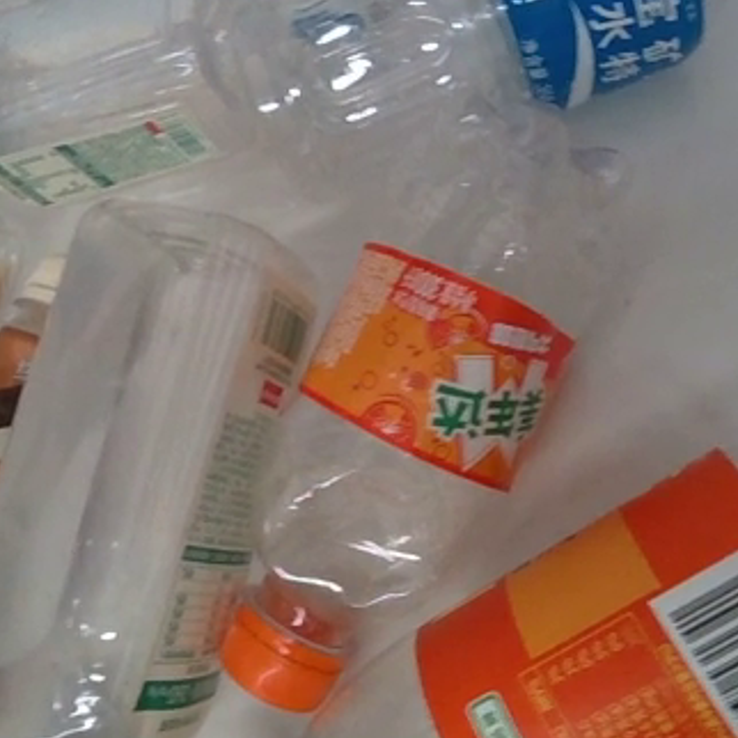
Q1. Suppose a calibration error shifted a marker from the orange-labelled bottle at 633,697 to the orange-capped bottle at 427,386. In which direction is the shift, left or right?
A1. left

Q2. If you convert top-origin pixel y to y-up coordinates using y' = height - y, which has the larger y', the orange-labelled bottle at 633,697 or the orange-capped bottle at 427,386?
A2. the orange-capped bottle

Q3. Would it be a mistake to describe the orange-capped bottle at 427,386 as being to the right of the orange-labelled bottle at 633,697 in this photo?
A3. yes

